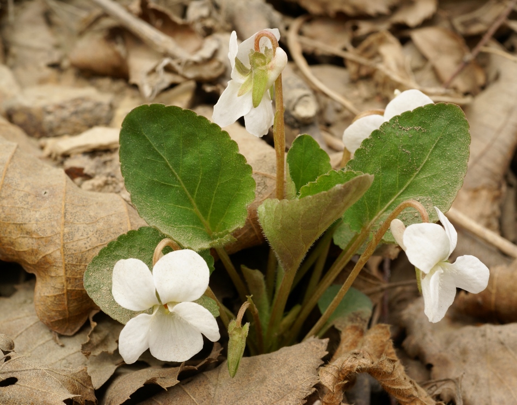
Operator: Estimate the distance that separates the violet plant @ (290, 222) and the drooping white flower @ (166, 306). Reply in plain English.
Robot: The real-world distance between the violet plant @ (290, 222) and the drooping white flower @ (166, 306) is approximately 2.7 cm.
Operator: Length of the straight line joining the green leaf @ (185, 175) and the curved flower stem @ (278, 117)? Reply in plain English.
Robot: Measured in 3D, the distance from the green leaf @ (185, 175) to the curved flower stem @ (278, 117) is 2.2 cm.
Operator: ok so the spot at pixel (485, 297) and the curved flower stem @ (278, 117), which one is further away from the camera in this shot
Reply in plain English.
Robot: For the spot at pixel (485, 297) versus the curved flower stem @ (278, 117), the deeper object is the spot at pixel (485, 297).
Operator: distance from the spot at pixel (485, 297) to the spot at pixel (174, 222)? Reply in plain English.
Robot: Between the spot at pixel (485, 297) and the spot at pixel (174, 222), the distance is 8.3 cm.
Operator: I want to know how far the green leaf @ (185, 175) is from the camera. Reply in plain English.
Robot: The camera sees the green leaf @ (185, 175) at a depth of 14.6 cm.
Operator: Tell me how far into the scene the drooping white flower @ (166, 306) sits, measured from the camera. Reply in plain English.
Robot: The z-distance from the camera to the drooping white flower @ (166, 306) is 12.9 cm.
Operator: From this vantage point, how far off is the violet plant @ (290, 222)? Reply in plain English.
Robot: Seen from the camera, the violet plant @ (290, 222) lies at a depth of 13.4 cm.
